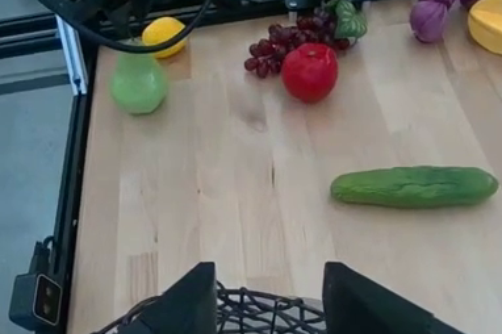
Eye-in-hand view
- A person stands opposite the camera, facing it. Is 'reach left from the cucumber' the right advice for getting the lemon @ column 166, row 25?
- No
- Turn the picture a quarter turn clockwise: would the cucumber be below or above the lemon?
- Below
